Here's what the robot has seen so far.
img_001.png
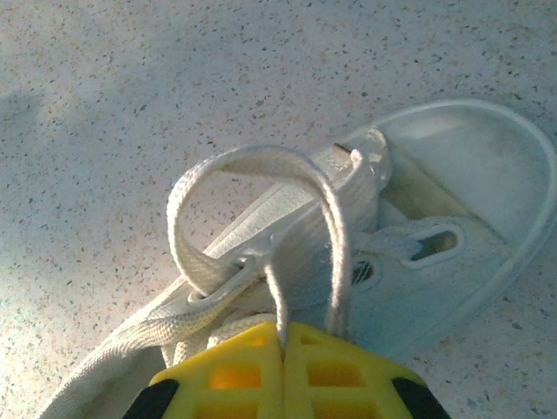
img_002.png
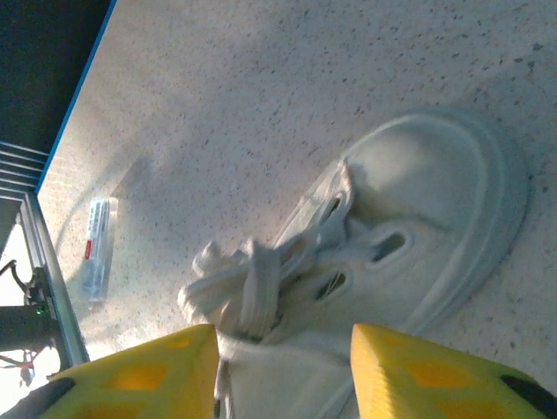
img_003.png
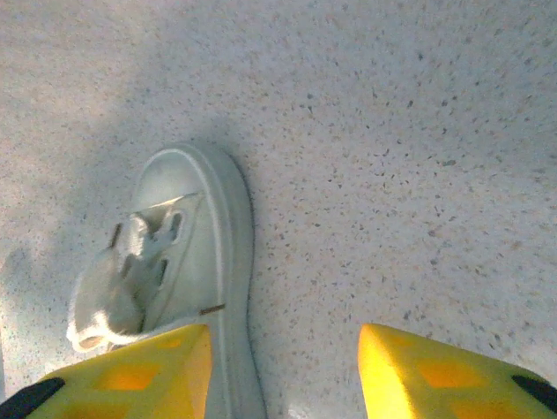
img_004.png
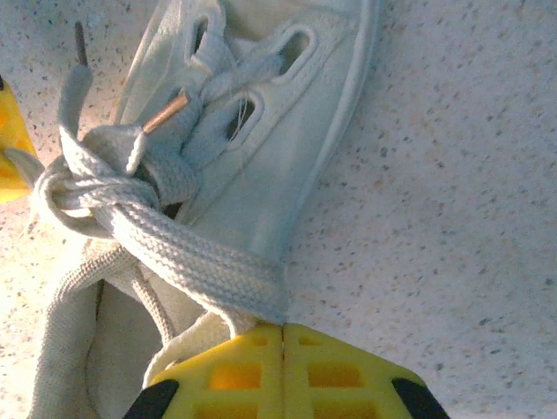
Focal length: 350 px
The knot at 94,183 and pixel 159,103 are 42 millimeters apart.
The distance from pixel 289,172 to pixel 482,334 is 132 millimeters.
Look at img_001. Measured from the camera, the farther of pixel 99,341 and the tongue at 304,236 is pixel 99,341.
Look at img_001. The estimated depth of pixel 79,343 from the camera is 206 millimeters.
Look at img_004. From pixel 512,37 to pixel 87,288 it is 211 millimeters.
